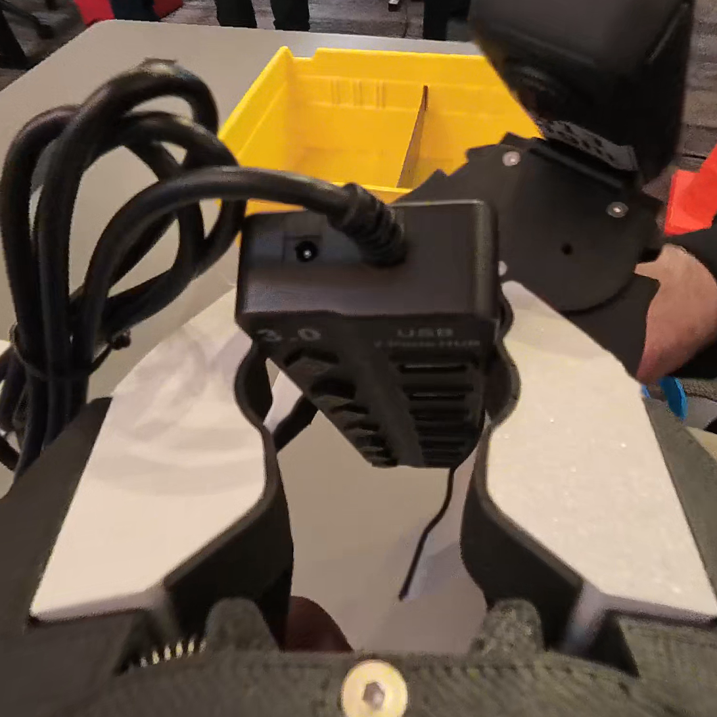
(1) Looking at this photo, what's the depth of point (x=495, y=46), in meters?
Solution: ~0.113 m
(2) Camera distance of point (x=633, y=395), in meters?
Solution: ~0.088 m
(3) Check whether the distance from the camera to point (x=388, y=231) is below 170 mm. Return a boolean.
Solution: True
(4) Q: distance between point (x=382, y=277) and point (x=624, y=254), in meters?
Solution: ~0.108 m
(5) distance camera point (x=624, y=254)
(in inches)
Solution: ~6.4 in
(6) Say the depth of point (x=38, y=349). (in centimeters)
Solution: ~10.6 cm
